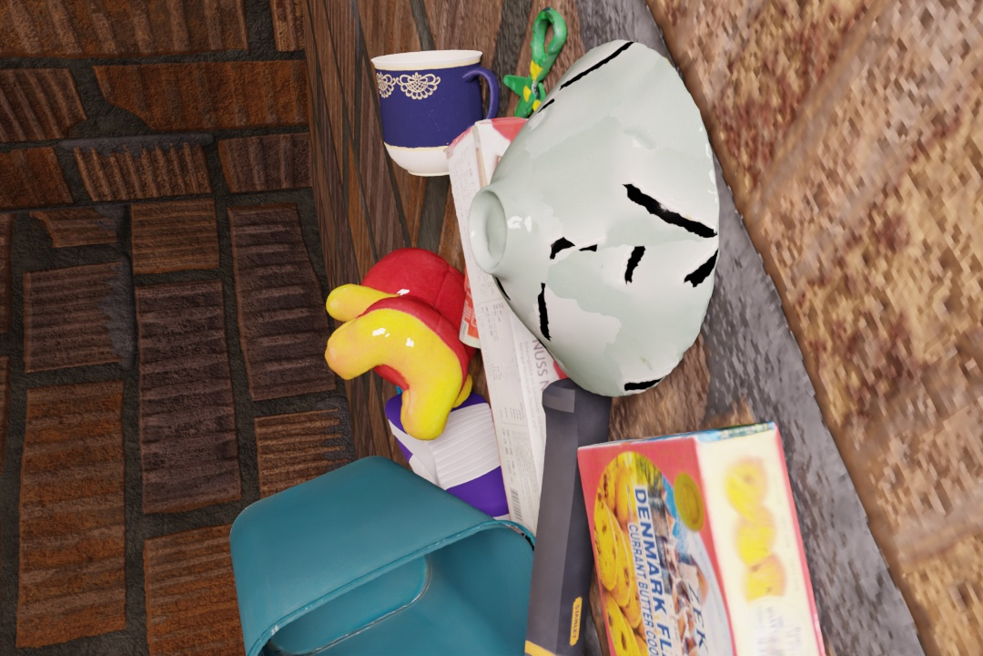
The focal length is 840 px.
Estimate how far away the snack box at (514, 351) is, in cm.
56.0
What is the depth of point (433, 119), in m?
0.622
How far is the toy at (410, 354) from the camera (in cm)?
74.1
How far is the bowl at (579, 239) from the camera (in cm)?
40.2
